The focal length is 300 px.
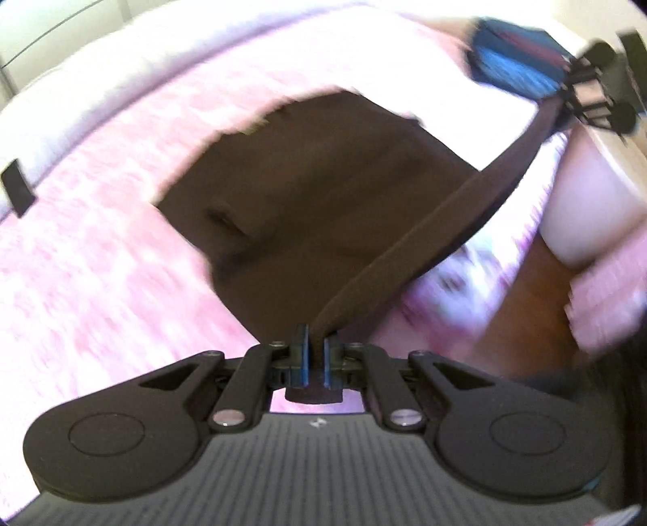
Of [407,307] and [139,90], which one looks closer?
[407,307]

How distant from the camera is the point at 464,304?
0.371m

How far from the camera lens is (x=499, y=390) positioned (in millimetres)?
64

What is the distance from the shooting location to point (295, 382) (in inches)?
3.97

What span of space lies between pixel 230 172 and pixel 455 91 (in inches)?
23.54

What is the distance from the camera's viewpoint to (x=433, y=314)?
14.39 inches

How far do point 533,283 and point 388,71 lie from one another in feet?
3.304

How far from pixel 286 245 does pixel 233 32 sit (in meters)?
0.829

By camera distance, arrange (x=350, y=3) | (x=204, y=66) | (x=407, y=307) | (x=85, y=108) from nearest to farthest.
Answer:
(x=407, y=307) < (x=85, y=108) < (x=204, y=66) < (x=350, y=3)

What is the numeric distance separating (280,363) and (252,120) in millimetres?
563

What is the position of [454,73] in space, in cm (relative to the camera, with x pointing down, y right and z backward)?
(-54.1, 38.4, -67.7)

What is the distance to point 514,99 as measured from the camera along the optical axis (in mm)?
637

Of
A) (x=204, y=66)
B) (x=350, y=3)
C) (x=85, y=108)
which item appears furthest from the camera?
(x=350, y=3)

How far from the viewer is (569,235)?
91.1cm

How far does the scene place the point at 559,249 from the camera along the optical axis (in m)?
1.009

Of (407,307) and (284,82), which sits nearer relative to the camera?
(407,307)

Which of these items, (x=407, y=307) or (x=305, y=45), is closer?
(x=407, y=307)

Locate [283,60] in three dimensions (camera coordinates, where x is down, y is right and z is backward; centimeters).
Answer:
(-55.3, -10.2, -68.6)

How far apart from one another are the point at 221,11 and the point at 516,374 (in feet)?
5.332

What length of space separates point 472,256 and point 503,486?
1.368ft

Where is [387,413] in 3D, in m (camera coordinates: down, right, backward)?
(0.035, 0.016, -0.063)

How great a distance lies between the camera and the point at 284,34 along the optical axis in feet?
2.576

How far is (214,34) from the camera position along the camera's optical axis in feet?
2.266
